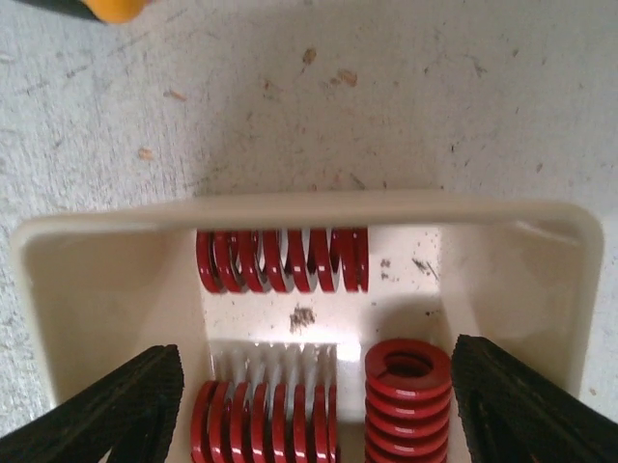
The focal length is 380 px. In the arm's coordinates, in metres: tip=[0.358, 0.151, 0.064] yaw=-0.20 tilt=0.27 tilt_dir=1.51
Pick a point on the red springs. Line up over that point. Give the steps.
Red springs: at (282, 260)
Spot straight below the gripper: (315, 292)
Error right in the picture ~ -0.009 m
Error up in the picture ~ 0.020 m
Picture right, in the arm's axes = (cos(yaw), sin(yaw)) = (cos(-0.20), sin(-0.20)) = (0.980, -0.199)
Picture up, in the arm's axes = (-sin(yaw), cos(yaw)) = (0.199, 0.980)
Move = error right * picture right + error up * picture up = -0.009 * (0.980, -0.199) + 0.020 * (0.199, 0.980) = (-0.005, 0.021) m
Target = tip + move = (0.358, 0.151) + (-0.005, 0.021) = (0.353, 0.172) m
Length of the move = sqrt((-0.005)**2 + 0.021**2) = 0.022 m
Already lined up (within 0.02 m)? 0.022 >= 0.02, so no
